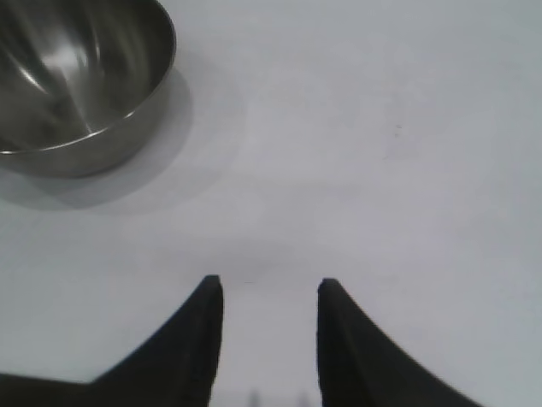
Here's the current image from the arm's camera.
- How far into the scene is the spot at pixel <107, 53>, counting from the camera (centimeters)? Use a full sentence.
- The range from the camera to the spot at pixel <107, 53> is 39.4 centimeters.
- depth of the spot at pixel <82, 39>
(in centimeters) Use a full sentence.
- From the lens, the spot at pixel <82, 39> is about 39.2 centimeters away.
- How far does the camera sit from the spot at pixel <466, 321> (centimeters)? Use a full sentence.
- The spot at pixel <466, 321> is at a depth of 28.2 centimeters.
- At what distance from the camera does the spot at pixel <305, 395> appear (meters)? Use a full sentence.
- Looking through the camera, the spot at pixel <305, 395> is about 0.263 meters away.
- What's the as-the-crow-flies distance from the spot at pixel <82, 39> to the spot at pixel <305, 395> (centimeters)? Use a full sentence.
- Measured in 3D, the distance from the spot at pixel <82, 39> to the spot at pixel <305, 395> is 34.5 centimeters.
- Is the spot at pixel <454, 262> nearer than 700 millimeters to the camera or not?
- yes
